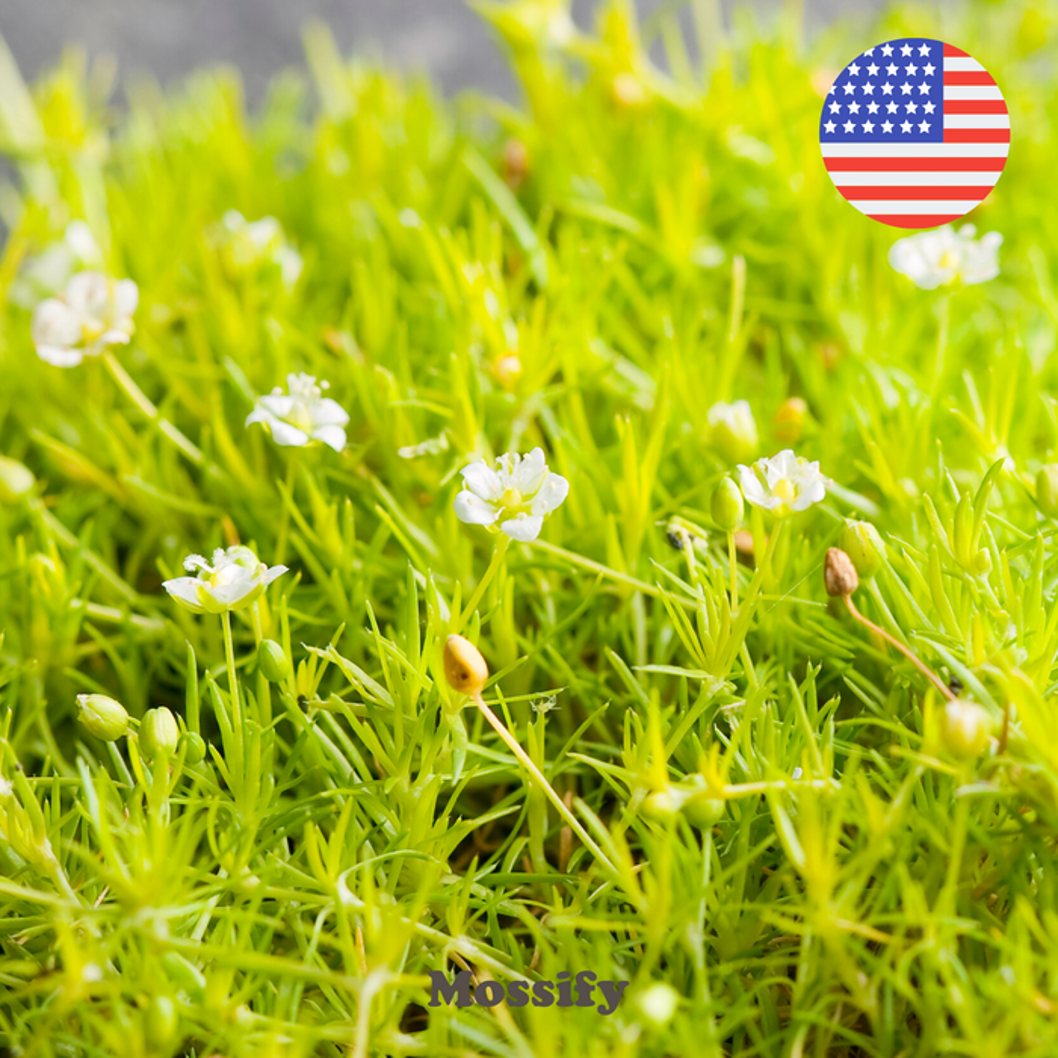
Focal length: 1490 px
Prompt: Camera-to-white flower seen at [222, 581] range (mm)? A rough figure will do. Just the number.
Response: 98

Prompt: What depth would a depth sensor at the camera report for the brown seed pod seen at [464, 665] (mm)? A rough figure will do. Just the number.
Response: 94

Prompt: For this image, determine the depth of the green stem seen at [544, 785]. (Unit: mm) A rough figure will do. Just the number.
Response: 95

